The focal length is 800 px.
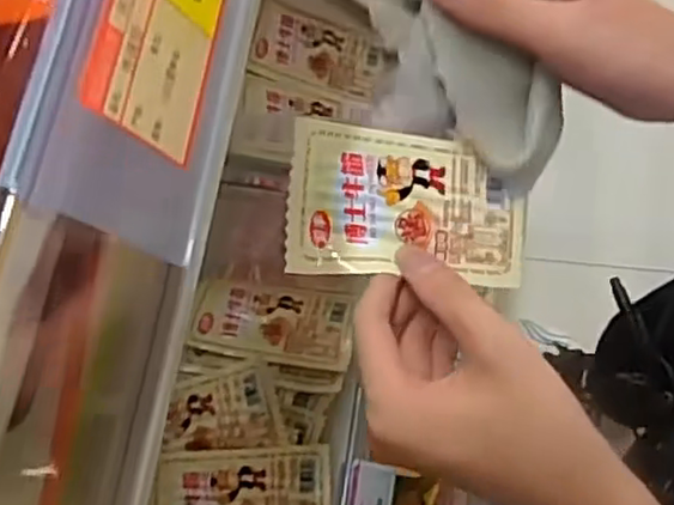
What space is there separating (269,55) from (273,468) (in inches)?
11.80

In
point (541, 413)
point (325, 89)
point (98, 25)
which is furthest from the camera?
point (325, 89)

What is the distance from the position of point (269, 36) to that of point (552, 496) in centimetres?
42.1

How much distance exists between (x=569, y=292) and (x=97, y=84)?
1469 millimetres

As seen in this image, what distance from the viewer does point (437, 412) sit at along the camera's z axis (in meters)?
0.311

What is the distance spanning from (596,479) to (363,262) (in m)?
0.135

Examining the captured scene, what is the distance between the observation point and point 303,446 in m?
0.504

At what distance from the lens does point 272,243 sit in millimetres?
581

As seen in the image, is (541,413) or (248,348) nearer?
(541,413)

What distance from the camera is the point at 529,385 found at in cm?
31.2

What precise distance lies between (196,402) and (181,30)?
1.240 ft

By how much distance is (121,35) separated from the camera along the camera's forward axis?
167mm

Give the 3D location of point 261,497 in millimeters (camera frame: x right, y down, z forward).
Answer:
(-44, 150, 501)

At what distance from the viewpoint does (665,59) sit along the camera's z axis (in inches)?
13.07

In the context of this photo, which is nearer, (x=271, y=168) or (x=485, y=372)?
(x=485, y=372)

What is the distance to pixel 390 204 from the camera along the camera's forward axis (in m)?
0.366

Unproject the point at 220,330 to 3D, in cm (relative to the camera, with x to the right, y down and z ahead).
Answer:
(-7.5, 5.2, 54.8)

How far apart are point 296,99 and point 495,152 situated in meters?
0.258

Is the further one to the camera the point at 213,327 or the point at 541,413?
the point at 213,327

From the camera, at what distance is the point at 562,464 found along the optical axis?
0.306 m

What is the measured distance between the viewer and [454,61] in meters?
0.366

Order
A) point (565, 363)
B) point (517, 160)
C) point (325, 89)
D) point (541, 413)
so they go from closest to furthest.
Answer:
point (541, 413) → point (517, 160) → point (325, 89) → point (565, 363)

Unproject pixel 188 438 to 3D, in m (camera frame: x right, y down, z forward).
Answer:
(-0.091, 0.117, 0.519)
